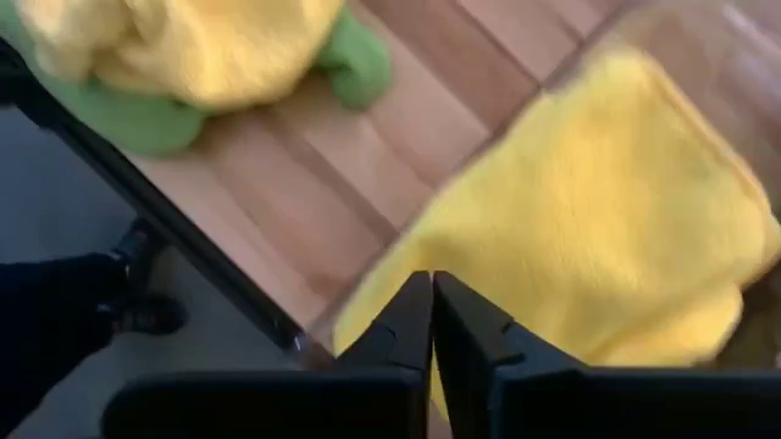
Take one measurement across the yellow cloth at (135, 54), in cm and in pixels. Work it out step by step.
Physical size: about 14.7 cm
Endpoints: (37, 54), (316, 54)
Size in the image = 316 - 37 = 279 px
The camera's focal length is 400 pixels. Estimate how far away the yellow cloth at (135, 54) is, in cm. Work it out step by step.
Distance = focal length * physical size / size in the image = 400 * 14.7 / 279 = 21.1 cm
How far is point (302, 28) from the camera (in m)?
0.208
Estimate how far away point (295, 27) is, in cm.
20.6
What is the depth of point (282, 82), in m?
0.221
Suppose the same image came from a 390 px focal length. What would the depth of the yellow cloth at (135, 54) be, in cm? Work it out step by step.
Distance = focal length * physical size / size in the image = 390 * 14.7 / 279 = 20.5 cm
